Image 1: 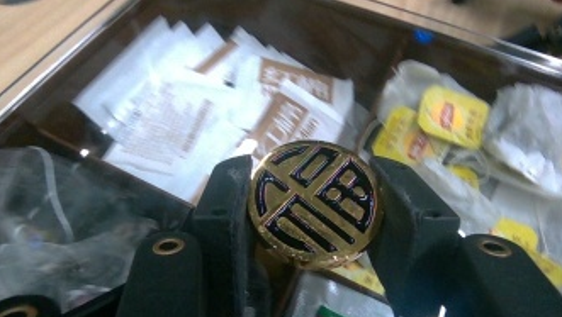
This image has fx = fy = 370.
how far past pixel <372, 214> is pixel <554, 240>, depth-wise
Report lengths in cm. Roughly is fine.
approximately 6 centimetres
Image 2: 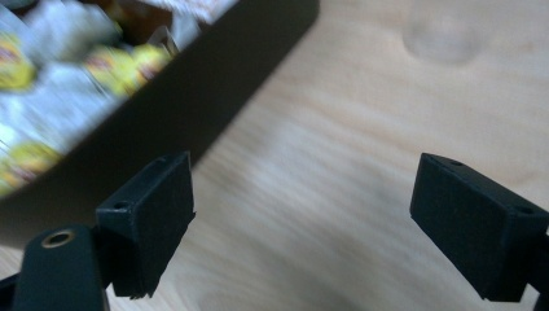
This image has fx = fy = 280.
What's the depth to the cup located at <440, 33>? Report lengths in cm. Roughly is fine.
approximately 19 centimetres
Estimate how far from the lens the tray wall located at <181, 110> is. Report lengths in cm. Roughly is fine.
approximately 12 centimetres
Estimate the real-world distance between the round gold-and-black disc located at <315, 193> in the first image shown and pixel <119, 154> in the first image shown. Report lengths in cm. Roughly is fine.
approximately 11 centimetres
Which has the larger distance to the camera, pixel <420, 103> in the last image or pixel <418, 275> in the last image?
pixel <420, 103> in the last image
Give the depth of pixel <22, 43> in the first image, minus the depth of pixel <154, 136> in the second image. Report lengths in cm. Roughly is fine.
13 centimetres
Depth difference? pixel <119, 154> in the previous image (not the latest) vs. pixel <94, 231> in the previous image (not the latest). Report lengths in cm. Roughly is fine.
approximately 3 centimetres
